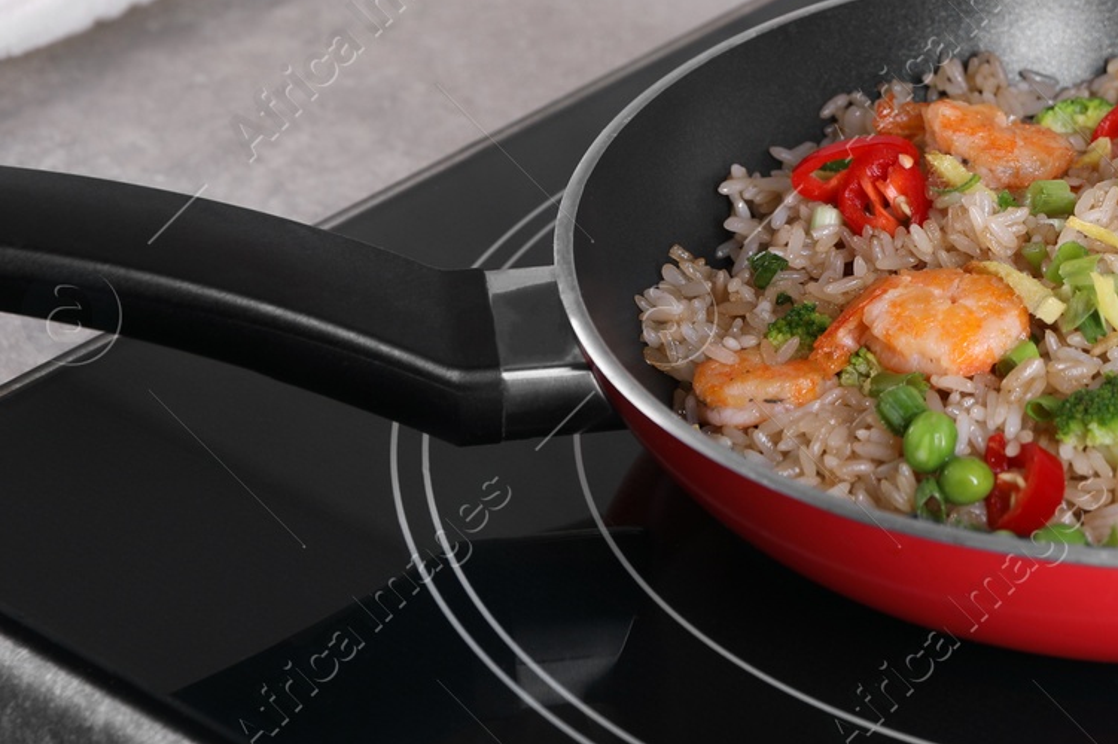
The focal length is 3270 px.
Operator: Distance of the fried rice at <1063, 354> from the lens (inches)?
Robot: 23.2
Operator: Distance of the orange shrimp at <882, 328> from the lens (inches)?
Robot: 23.1
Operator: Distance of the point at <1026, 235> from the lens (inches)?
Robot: 24.4
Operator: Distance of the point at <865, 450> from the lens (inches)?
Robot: 22.6
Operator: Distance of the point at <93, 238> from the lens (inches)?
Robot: 21.8
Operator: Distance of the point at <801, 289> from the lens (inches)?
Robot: 24.3
